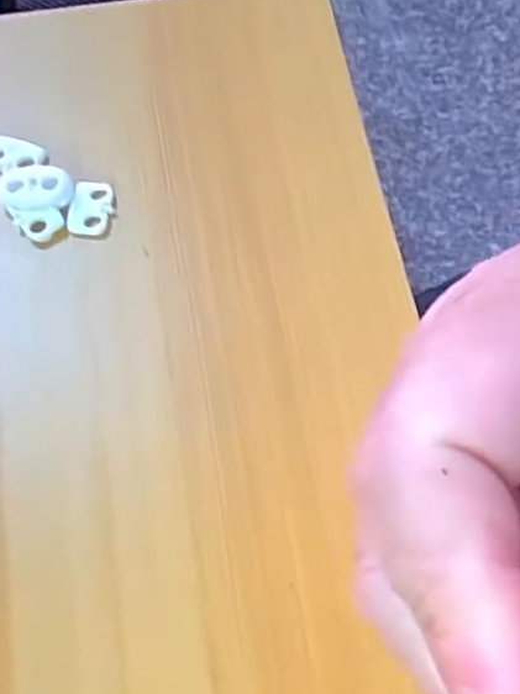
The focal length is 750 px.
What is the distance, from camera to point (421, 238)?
0.884 m

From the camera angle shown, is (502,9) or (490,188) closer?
(490,188)

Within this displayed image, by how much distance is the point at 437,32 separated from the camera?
103.7 centimetres

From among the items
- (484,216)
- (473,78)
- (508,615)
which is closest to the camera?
(508,615)

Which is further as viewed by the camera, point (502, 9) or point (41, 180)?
point (502, 9)

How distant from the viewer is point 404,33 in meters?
1.050

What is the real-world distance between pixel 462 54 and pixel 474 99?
0.072m

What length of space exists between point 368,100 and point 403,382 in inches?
37.54

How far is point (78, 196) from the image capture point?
9.31 inches

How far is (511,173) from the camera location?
0.919 metres

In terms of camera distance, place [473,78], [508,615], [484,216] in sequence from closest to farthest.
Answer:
[508,615] < [484,216] < [473,78]

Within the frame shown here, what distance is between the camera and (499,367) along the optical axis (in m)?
0.095

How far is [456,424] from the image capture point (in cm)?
9.1

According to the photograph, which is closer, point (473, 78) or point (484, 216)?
point (484, 216)

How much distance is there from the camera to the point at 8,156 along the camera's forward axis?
246mm

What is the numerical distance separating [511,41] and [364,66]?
20.1 cm

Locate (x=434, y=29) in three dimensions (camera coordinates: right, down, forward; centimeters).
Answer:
(23.8, -43.2, 104.4)

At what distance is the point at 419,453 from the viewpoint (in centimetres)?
9.0

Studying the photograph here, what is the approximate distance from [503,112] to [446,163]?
115 millimetres

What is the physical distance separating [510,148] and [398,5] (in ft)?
0.961

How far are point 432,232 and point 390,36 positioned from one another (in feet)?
1.091

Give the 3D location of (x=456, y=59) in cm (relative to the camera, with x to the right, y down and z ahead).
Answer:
(26.0, -37.8, 100.8)

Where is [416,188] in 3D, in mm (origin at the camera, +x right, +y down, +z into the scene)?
(190, -192, 917)
